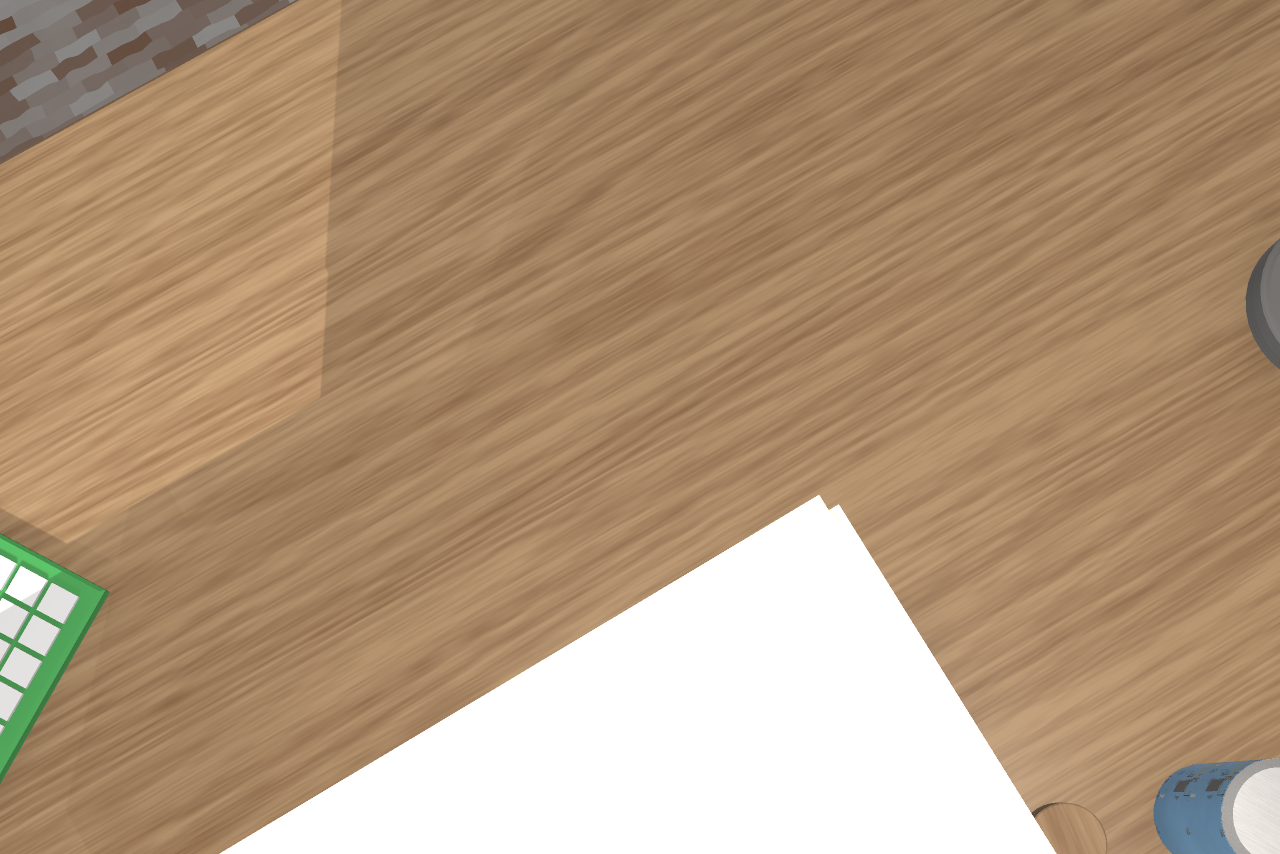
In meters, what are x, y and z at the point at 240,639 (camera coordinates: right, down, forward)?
(-0.212, 0.113, 1.091)

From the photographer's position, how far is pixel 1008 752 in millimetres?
1081

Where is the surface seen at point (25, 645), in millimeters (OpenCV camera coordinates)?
(-321, 114, 1073)

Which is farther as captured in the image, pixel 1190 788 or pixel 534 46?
pixel 534 46

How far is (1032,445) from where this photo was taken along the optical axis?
3.645ft

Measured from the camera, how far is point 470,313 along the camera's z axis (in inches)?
44.22

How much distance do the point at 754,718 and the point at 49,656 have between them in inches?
23.66

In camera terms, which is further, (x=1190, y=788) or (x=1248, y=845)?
(x=1190, y=788)

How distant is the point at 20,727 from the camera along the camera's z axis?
1.07 m

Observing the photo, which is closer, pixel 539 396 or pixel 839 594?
pixel 839 594

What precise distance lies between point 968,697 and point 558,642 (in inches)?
8.63

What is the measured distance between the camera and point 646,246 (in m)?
1.13

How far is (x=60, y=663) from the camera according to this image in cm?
107.5

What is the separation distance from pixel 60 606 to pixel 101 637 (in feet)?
0.09

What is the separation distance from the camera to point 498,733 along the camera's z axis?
581 mm

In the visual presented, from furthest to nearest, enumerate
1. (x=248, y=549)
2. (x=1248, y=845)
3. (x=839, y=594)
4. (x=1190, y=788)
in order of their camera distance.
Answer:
(x=248, y=549), (x=1190, y=788), (x=1248, y=845), (x=839, y=594)

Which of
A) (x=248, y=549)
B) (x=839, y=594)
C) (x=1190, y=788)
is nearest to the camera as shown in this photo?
(x=839, y=594)

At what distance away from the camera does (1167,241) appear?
1.13 m

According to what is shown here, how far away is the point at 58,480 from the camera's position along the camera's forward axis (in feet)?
3.63

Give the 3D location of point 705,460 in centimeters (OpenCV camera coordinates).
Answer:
(3.5, 1.8, 110.9)

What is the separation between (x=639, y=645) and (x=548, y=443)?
53.0 cm

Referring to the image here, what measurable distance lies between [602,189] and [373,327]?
0.484 ft

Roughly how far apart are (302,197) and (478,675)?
28.2 centimetres
